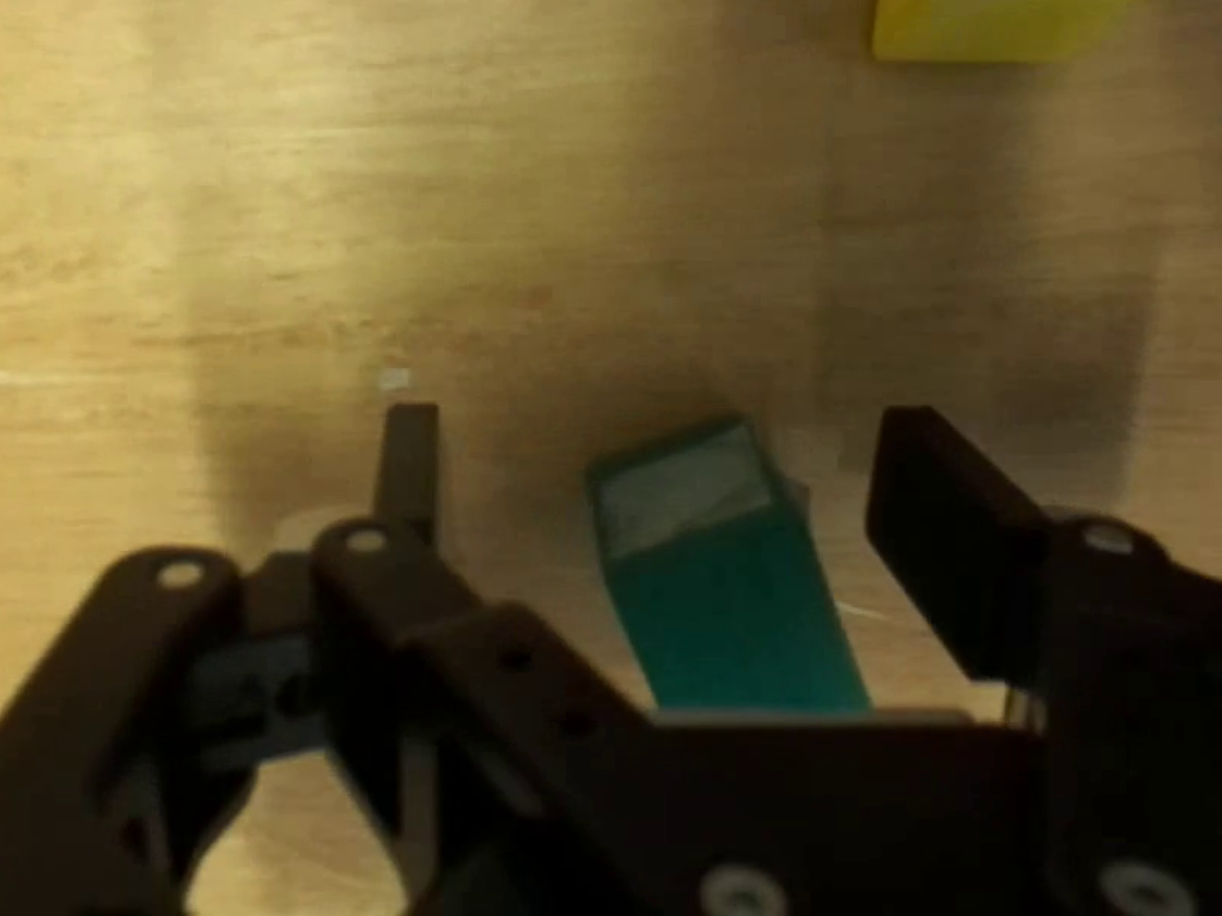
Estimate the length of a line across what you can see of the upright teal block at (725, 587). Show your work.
True size ≈ 2.7 cm
Endpoints: (621, 624), (818, 556)
Size in the image = √((818 − 621)² + (624 − 556)²) = 208 px
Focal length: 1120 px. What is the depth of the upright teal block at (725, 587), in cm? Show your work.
Distance = focal length × true size / size in the image = 1120 × 2.7 / 208 = 14.5 cm
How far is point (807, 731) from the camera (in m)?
0.095
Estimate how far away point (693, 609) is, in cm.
14.5
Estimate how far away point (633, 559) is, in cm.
14.7
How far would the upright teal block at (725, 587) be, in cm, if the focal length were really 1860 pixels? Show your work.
Distance = focal length × true size / size in the image = 1860 × 2.7 / 208 = 24.1 cm
